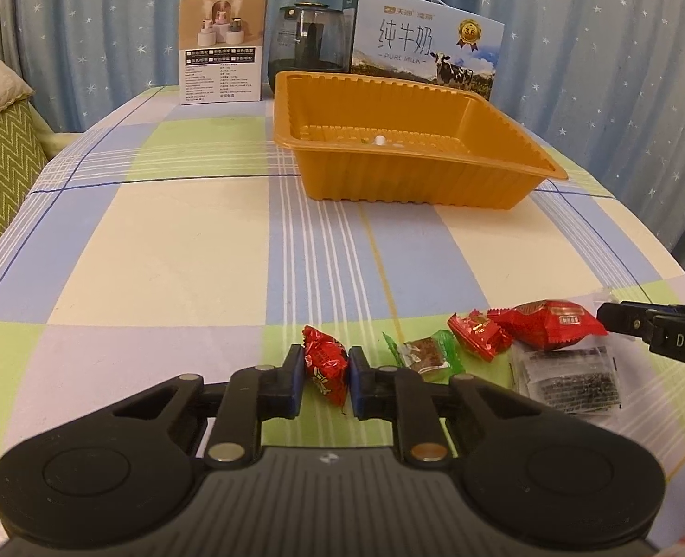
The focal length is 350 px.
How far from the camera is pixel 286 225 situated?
0.261 metres

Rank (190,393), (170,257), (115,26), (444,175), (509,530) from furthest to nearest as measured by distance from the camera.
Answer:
(115,26)
(444,175)
(170,257)
(190,393)
(509,530)

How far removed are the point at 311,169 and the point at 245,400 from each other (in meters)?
0.209

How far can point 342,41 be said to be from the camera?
46.2 centimetres

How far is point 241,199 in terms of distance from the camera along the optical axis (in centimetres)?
27.9

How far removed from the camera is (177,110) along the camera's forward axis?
438 millimetres

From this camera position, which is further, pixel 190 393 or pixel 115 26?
pixel 115 26

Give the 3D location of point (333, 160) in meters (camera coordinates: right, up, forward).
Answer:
(-0.006, 0.087, 0.247)

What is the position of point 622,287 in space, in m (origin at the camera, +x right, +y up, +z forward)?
(0.279, -0.012, 0.263)

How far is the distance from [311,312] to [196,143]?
0.274 metres

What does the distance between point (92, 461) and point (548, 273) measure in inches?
12.37

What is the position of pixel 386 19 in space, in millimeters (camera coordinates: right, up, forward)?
(74, 407, 434)

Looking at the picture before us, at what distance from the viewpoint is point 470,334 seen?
182mm

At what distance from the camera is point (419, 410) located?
0.256 feet

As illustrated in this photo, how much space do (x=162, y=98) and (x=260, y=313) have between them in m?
0.516

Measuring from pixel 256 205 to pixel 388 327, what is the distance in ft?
0.497

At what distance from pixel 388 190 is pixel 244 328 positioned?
0.558 feet

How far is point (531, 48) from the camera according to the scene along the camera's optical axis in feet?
1.999

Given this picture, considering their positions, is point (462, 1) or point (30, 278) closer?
point (30, 278)

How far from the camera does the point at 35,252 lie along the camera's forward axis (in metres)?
0.201

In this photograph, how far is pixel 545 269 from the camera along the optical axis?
0.264 m

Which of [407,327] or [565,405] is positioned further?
[407,327]

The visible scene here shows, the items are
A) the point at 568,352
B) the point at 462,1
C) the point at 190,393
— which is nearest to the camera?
the point at 190,393
